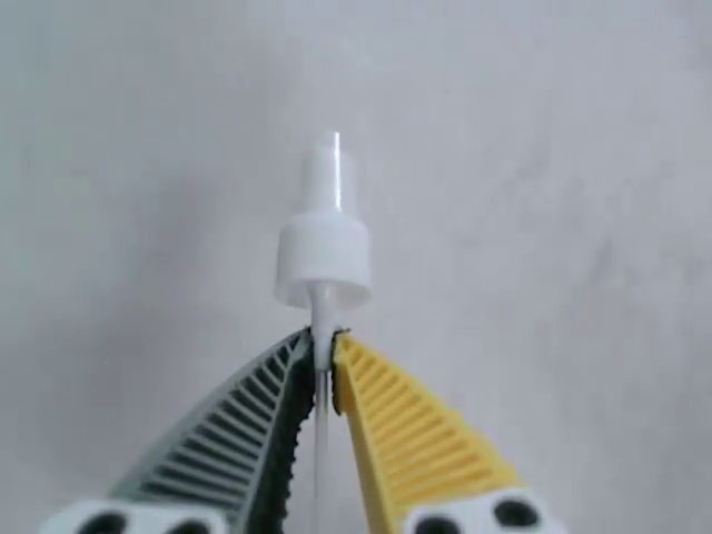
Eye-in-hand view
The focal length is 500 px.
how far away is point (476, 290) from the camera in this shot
8.2in
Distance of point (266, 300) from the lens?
8.3in
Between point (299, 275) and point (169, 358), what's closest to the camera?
point (299, 275)
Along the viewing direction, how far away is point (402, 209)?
8.3in
